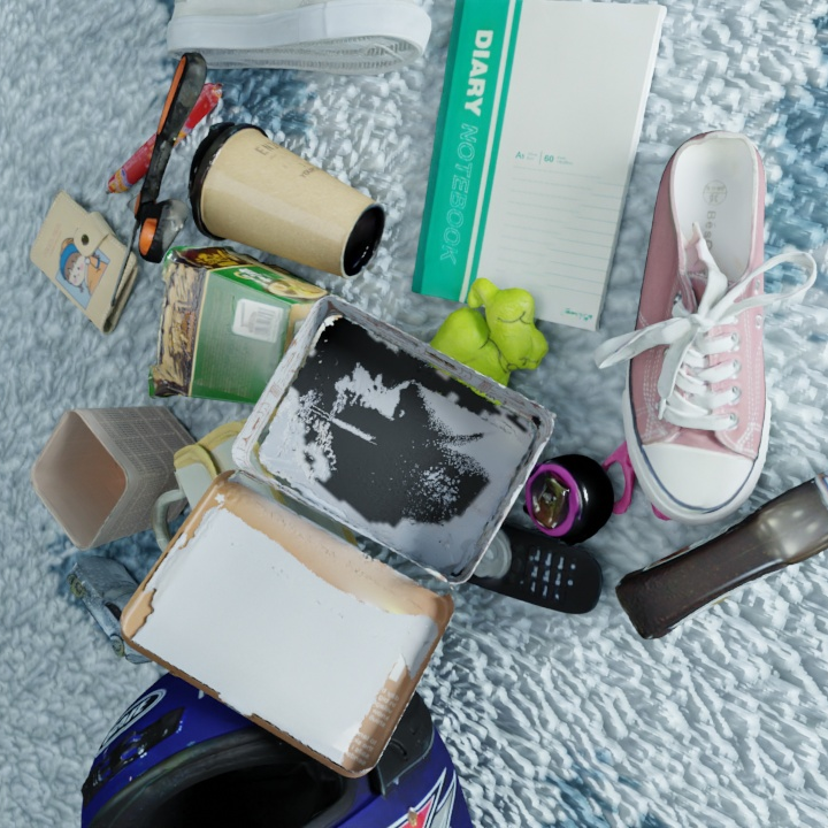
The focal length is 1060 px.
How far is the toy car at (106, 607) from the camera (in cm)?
94.8
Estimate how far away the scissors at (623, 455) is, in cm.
69.8
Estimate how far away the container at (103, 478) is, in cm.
88.9
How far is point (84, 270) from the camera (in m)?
0.94
